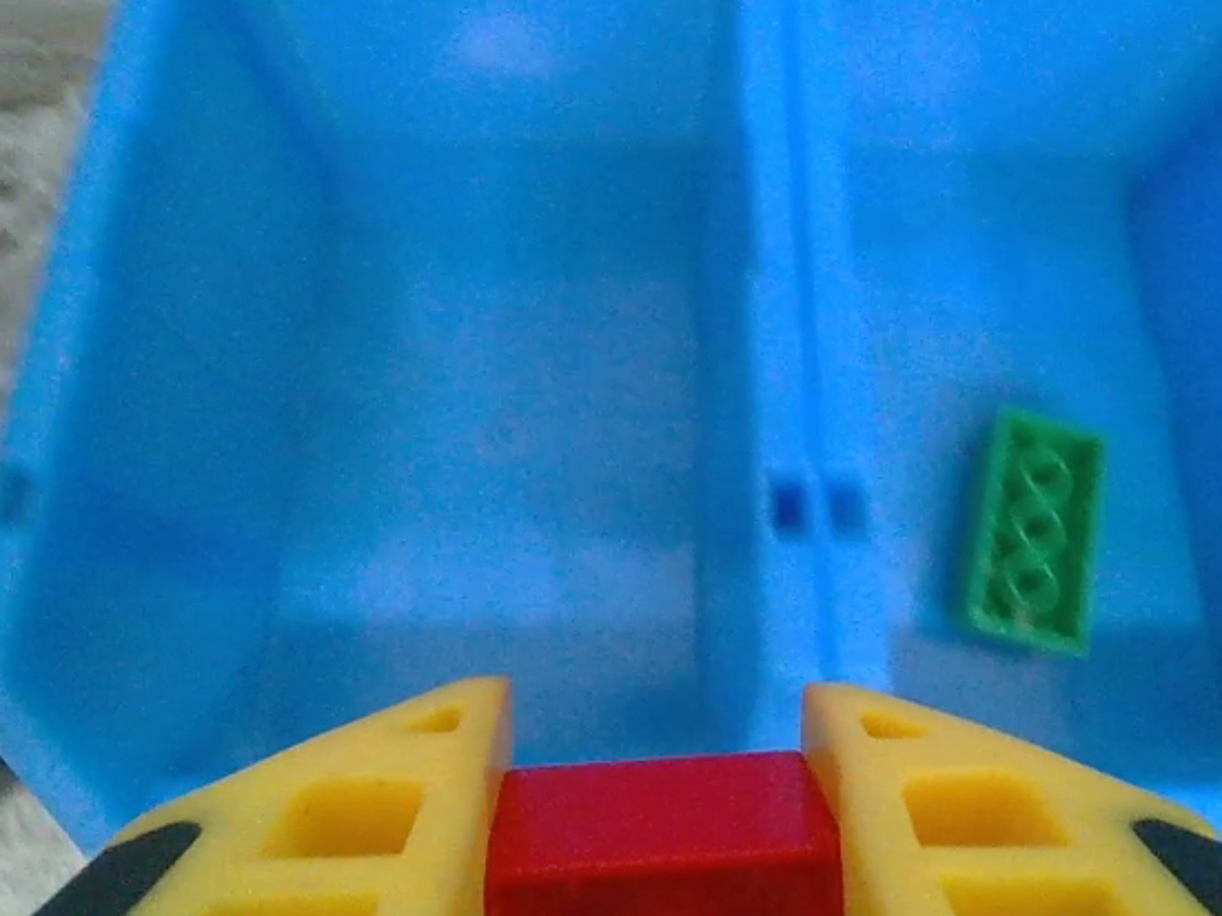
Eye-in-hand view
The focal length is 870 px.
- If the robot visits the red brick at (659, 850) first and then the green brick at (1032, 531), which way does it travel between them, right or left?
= right
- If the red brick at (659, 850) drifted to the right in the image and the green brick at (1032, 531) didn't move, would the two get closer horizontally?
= yes
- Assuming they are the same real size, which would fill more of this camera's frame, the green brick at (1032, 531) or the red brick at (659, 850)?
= the red brick
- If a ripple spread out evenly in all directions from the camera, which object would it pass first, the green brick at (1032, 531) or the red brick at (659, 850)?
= the red brick
